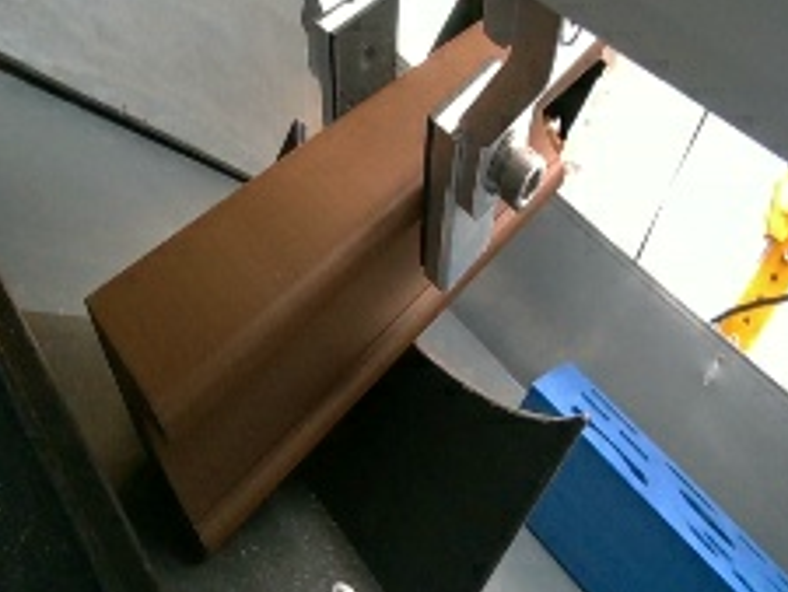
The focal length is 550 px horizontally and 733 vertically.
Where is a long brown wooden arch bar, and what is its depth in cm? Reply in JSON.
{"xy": [236, 345], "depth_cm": 9.3}
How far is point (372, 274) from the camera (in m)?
0.127
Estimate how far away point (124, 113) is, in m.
0.326
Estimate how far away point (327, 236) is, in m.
0.110
